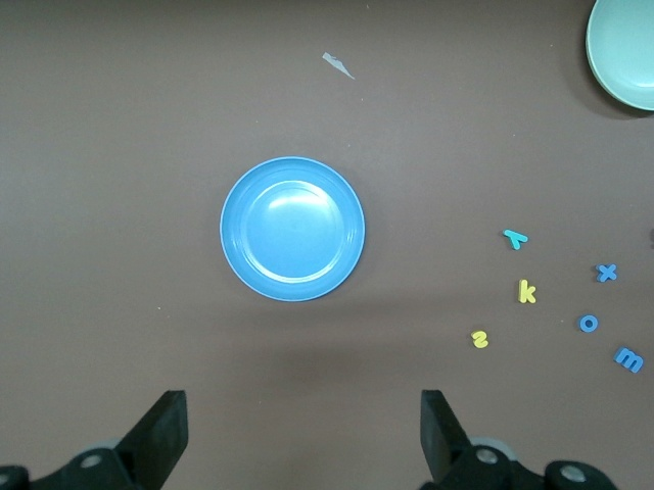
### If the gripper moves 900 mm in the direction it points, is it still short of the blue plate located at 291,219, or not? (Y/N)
N

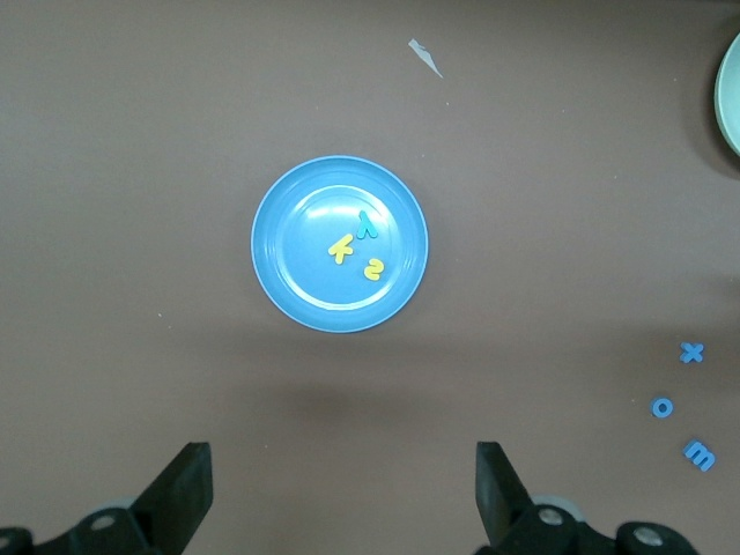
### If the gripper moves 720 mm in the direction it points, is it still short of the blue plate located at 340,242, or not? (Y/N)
N

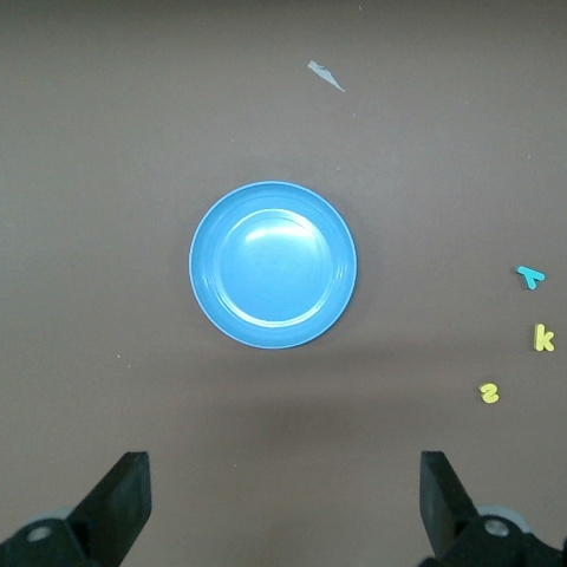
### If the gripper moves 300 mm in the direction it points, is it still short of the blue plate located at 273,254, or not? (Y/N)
Y

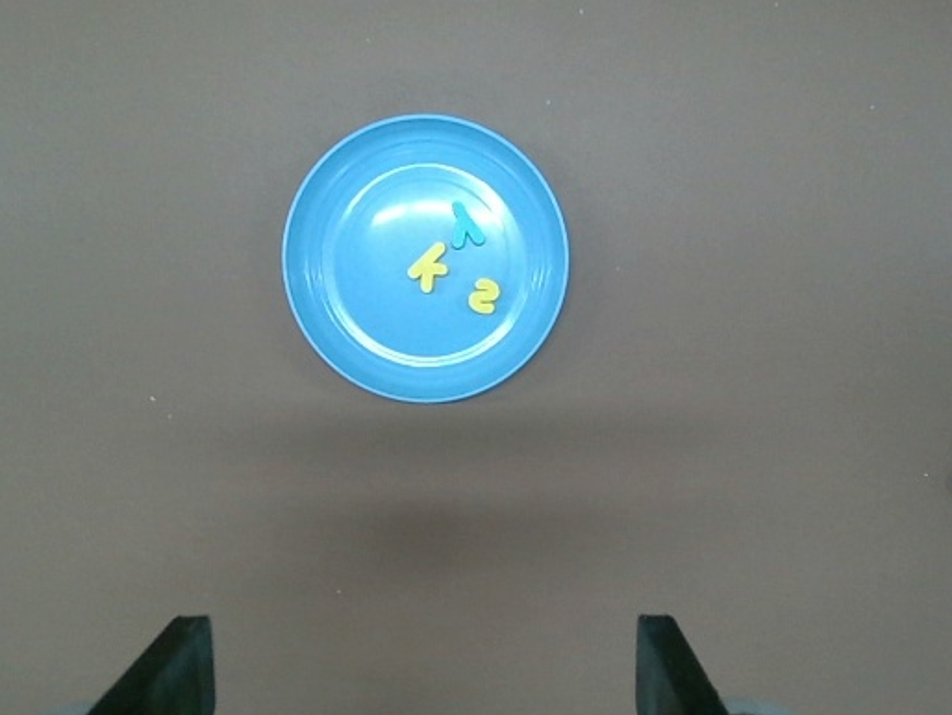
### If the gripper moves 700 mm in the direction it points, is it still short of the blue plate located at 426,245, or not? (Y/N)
N

